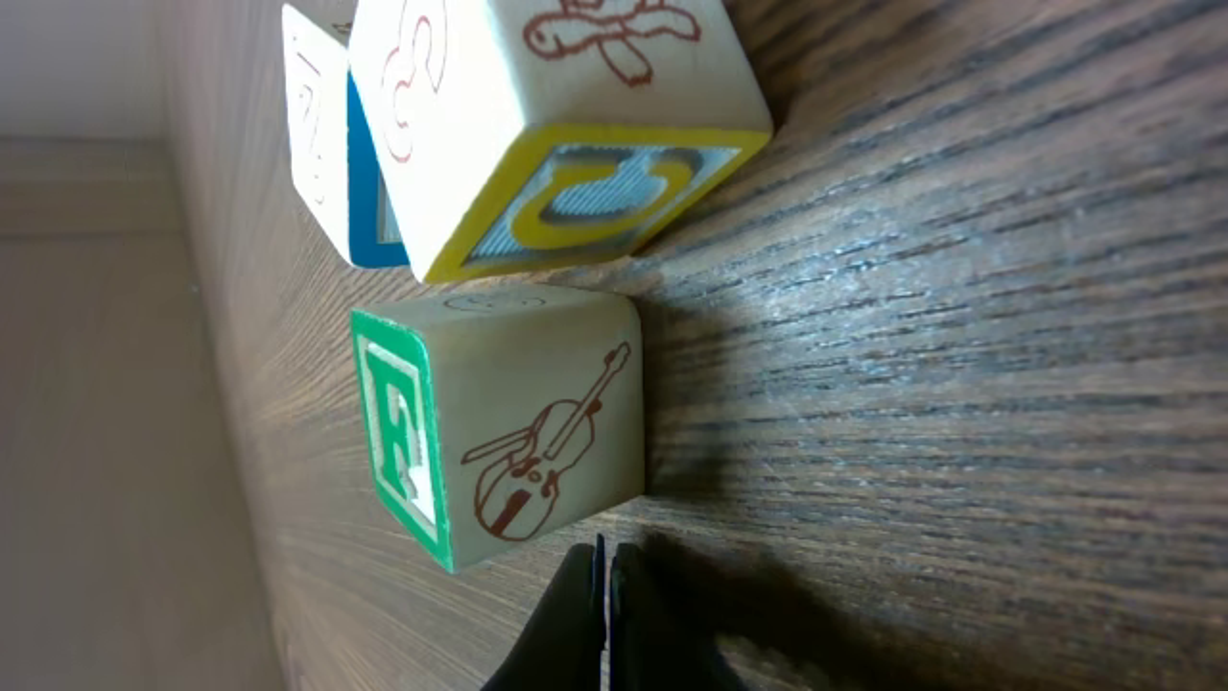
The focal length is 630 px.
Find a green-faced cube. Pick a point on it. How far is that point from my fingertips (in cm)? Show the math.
Where the fingertips would meet: at (606, 572), depth ≈ 9.5 cm
Green-faced cube: at (501, 373), depth ≈ 7.3 cm
Ahead = object depth - fingertip depth = 7.3 - 9.5 = -2.2 cm
Right of the fingertips ≈ -1.2 cm
Down from the fingertips ≈ -3.1 cm
Distance = √(ahead² + right² + down²) = √((-2.2)² + (-1.2)² + (-3.1)²) = 4.0 cm
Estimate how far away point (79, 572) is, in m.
0.644
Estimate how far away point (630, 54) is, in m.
0.052
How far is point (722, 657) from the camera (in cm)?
8.0
